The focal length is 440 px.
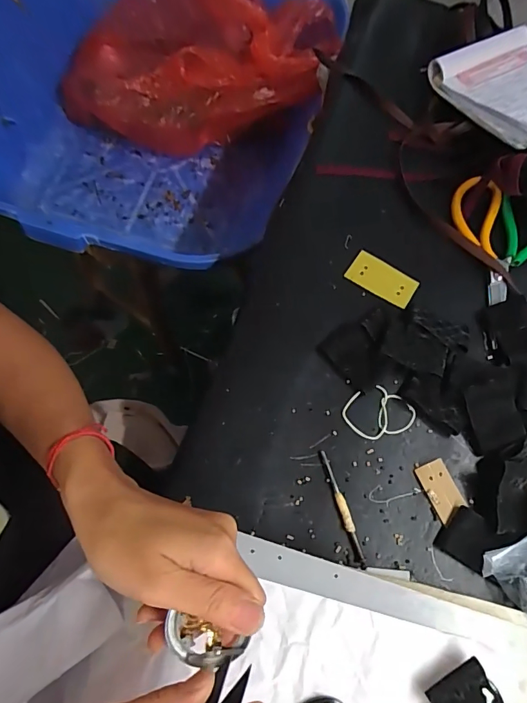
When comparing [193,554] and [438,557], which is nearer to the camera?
[193,554]

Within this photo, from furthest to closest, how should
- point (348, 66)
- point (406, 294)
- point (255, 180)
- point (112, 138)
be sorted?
point (112, 138)
point (255, 180)
point (348, 66)
point (406, 294)

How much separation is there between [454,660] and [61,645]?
263mm

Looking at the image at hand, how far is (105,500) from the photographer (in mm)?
240

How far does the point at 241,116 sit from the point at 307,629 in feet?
2.444

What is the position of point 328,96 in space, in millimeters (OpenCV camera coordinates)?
(85, -311, 579)

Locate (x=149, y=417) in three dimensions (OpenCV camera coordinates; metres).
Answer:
(-0.138, 0.084, 0.543)

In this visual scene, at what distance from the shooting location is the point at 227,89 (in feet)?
2.432

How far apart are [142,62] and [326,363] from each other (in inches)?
26.86

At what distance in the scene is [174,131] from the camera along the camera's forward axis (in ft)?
2.566

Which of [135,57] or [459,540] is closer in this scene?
[459,540]

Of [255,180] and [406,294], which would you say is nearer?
[406,294]

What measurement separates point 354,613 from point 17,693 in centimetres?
22.3

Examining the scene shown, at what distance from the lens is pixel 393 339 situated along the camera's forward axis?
0.394 m

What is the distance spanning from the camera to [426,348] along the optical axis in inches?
15.38

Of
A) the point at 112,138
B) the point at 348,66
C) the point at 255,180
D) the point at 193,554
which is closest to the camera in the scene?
the point at 193,554

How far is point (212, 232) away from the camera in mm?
785

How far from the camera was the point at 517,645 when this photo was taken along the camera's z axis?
26.9cm

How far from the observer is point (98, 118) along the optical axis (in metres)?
0.820

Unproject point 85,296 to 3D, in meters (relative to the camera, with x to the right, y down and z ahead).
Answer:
(-0.457, -0.134, 1.203)

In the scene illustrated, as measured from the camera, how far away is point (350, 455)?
36.7cm

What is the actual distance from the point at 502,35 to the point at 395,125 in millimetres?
158

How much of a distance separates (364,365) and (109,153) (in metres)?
0.680
